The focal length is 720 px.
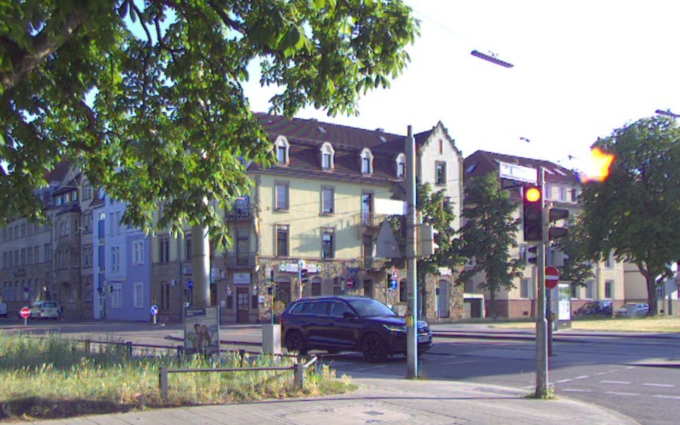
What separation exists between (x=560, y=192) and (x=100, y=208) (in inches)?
1896

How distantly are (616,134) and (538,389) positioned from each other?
55518 mm

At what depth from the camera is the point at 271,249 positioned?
56.1m

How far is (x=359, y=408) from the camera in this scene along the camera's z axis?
27.9 feet

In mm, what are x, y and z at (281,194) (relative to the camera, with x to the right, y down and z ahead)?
(-4781, -1324, 57550)

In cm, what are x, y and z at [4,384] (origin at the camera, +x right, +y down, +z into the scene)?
(-403, 197, 809)

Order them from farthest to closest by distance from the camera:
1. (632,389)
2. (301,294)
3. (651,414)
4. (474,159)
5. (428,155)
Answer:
1. (474,159)
2. (428,155)
3. (301,294)
4. (632,389)
5. (651,414)

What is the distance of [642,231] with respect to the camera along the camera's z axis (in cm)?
6031

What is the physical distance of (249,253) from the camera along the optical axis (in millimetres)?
55172

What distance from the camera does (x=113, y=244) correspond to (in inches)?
2732

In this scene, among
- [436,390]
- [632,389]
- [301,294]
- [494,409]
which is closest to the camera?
[494,409]

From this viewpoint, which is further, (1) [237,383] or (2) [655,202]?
(2) [655,202]

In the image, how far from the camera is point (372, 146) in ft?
217

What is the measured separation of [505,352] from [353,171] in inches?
1750

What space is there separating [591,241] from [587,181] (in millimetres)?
5405

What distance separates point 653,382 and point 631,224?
50.4 m

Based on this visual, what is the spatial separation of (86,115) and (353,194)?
5161 centimetres

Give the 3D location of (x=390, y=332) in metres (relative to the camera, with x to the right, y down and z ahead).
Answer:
(1.25, 2.94, 18.50)

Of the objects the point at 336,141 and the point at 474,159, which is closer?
the point at 336,141

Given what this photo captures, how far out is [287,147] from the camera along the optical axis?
59173 mm

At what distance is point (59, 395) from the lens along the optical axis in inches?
309

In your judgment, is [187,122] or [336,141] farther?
[336,141]

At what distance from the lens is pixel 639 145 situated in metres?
63.0
